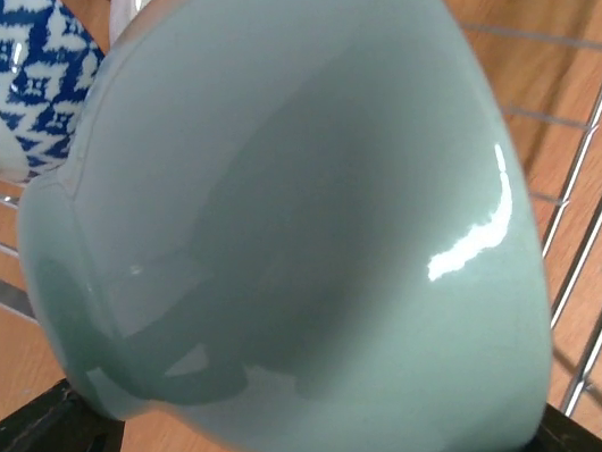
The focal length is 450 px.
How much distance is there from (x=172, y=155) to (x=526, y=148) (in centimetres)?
18.6

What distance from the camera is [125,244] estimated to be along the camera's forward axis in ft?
0.21

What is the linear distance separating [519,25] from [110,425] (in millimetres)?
216

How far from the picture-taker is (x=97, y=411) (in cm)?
8.1

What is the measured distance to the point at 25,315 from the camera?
0.16 meters

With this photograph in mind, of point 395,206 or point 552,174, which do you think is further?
point 552,174

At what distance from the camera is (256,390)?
62 millimetres

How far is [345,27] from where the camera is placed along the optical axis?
0.05 metres

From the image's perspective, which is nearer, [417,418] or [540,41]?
[417,418]

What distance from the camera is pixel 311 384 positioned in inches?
2.34

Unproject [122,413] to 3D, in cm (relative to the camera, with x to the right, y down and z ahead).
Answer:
(-3.1, 3.2, 7.5)

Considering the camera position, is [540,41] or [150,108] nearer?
[150,108]

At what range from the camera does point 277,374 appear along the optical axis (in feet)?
0.20

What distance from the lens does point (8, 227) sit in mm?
301

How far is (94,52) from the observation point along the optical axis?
17.9 centimetres

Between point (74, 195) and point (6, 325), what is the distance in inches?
12.27

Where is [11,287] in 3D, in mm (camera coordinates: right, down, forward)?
(-112, 24, 168)

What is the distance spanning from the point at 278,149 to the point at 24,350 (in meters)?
0.33

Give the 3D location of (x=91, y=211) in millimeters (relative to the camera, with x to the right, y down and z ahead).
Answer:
(-32, -2, 66)

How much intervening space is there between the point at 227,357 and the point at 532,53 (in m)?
0.20

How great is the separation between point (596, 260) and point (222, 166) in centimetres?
20.0
